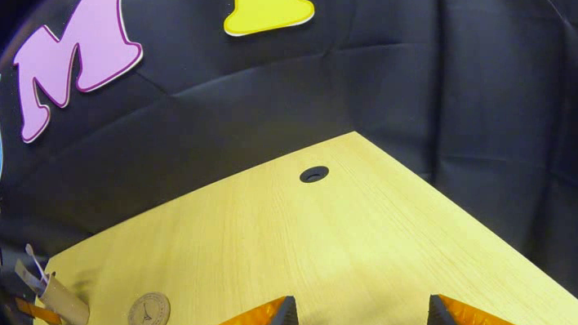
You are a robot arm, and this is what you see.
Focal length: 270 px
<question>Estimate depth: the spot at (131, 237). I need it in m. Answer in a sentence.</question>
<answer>The estimated depth of the spot at (131, 237) from the camera is 0.47 m.</answer>
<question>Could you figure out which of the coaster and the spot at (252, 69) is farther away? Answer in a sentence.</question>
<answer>Looking at the coaster and the spot at (252, 69), the one further back is the spot at (252, 69).</answer>
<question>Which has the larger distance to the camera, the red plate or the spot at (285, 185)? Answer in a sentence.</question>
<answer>No red plate in view, so I can't say.</answer>
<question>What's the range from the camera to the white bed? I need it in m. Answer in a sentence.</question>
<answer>I can't spot any white bed.</answer>
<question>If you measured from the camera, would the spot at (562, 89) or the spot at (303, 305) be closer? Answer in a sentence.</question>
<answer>For the spot at (562, 89) versus the spot at (303, 305), closer to the camera is the spot at (303, 305).</answer>
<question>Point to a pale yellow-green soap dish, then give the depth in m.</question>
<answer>I can't tell, because I don't see any pale yellow-green soap dish.</answer>
